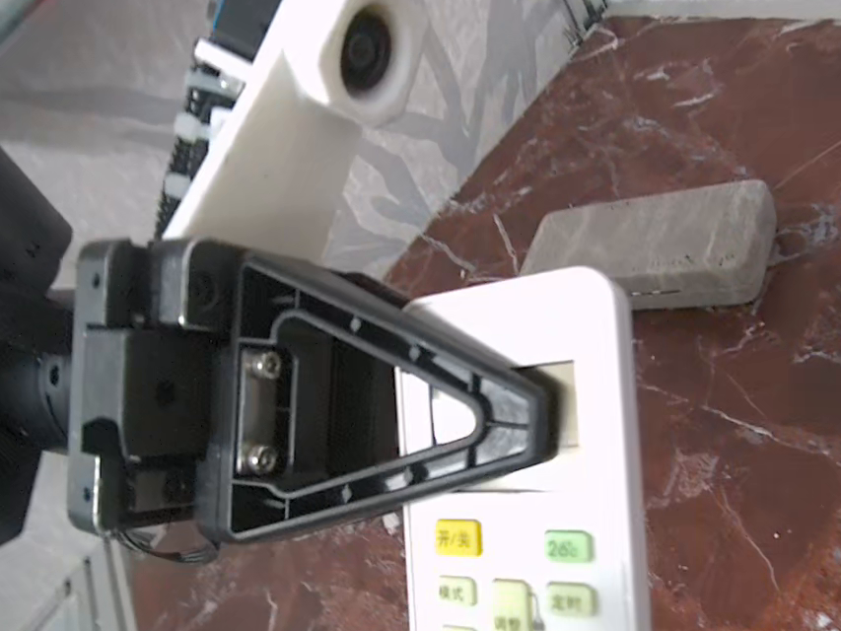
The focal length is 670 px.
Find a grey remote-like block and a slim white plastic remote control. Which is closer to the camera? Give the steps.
Grey remote-like block: at (680, 248), depth ≈ 40.8 cm
Slim white plastic remote control: at (528, 597), depth ≈ 13.9 cm
Compare the depths: 13.9 < 40.8
Answer: slim white plastic remote control
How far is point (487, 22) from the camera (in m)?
0.69
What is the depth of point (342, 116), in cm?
17.8
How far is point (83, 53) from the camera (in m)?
0.54
